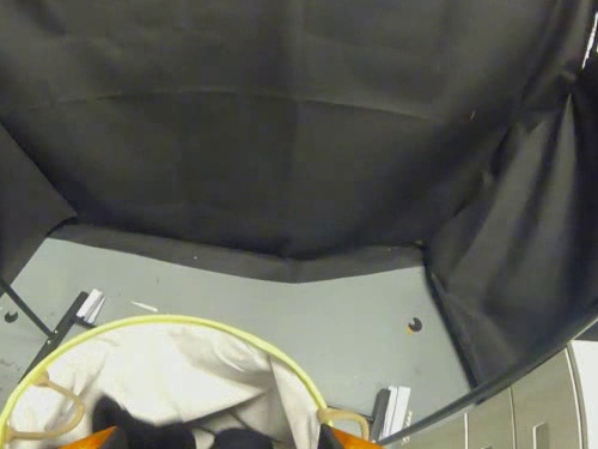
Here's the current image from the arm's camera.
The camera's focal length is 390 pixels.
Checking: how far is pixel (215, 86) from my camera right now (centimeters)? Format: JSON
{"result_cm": 79.1}
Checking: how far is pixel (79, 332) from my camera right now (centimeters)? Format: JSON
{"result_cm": 79.7}
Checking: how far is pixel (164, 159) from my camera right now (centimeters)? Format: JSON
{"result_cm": 89.8}
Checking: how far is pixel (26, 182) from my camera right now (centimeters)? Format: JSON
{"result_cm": 91.4}
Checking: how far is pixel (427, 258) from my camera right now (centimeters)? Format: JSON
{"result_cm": 119.2}
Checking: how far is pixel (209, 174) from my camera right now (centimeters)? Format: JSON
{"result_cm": 93.1}
